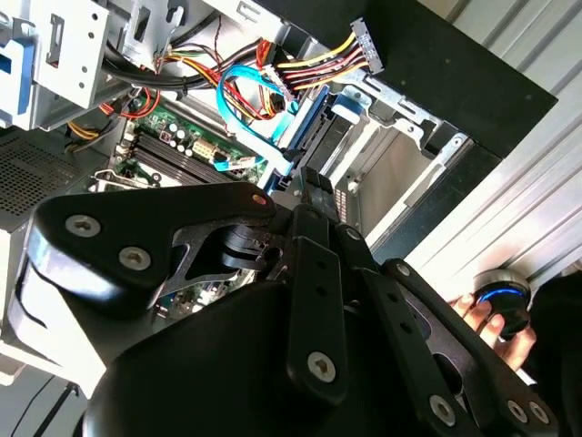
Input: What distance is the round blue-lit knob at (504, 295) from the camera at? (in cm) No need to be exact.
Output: about 43 cm
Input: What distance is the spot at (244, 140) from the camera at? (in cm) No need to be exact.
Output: about 20 cm
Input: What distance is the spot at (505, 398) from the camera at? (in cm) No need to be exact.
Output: about 8 cm
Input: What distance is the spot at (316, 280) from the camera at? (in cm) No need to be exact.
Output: about 9 cm
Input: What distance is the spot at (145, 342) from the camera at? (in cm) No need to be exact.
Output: about 6 cm
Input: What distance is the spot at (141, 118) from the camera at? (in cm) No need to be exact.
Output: about 38 cm
